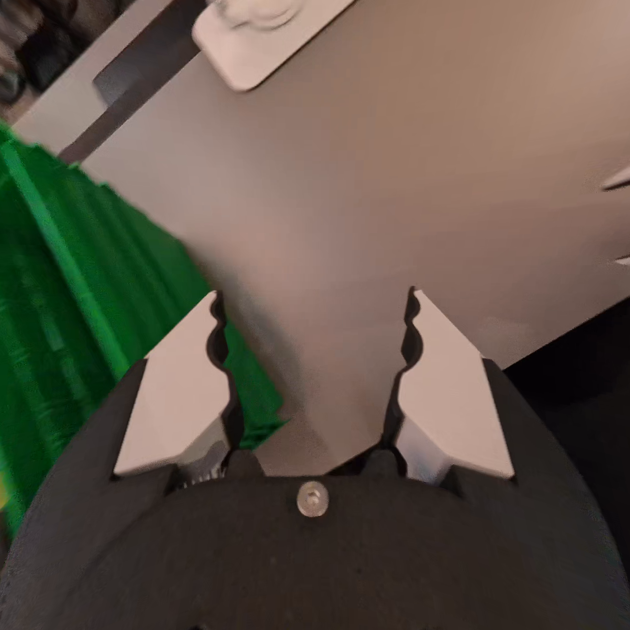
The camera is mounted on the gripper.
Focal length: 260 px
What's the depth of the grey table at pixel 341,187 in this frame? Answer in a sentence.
The estimated depth of the grey table at pixel 341,187 from the camera is 31.1 centimeters.
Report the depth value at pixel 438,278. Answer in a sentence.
In this image, the depth of pixel 438,278 is roughly 27.4 centimeters.
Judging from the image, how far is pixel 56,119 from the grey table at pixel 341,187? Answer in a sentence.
Pixel 56,119 and the grey table at pixel 341,187 sit about 52.1 centimeters from each other.
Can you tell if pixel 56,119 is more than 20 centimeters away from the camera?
Yep.
